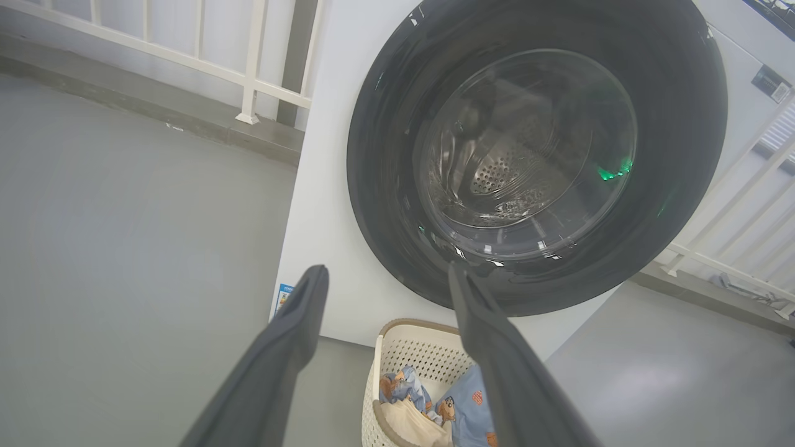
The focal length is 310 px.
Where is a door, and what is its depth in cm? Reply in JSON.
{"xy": [385, 185], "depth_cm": 42.2}
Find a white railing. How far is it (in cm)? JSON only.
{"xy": [248, 74], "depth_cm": 117.6}
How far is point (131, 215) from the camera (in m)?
0.730
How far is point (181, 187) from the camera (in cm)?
88.3
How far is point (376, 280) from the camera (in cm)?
54.4
